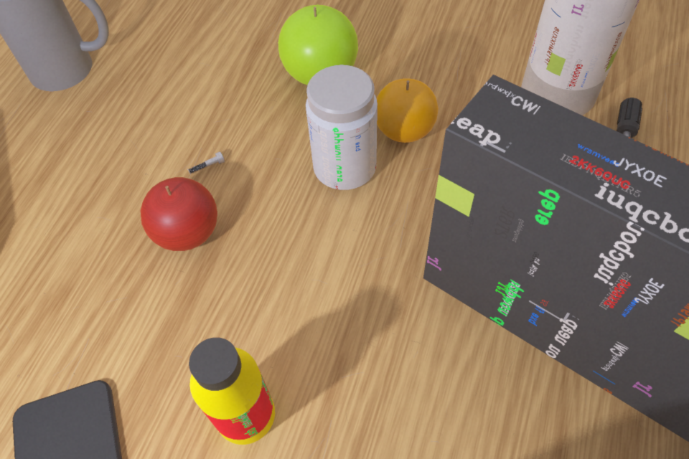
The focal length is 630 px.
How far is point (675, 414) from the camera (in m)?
0.442
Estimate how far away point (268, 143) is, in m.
0.625
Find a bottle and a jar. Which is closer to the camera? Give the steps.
Bottle: pixel (230, 391), depth ≈ 39.1 cm
Jar: pixel (342, 126), depth ≈ 51.3 cm
Depths: 39.1 < 51.3
Closer: bottle
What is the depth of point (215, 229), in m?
0.572
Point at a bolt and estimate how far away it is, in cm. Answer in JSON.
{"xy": [208, 163], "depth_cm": 60.4}
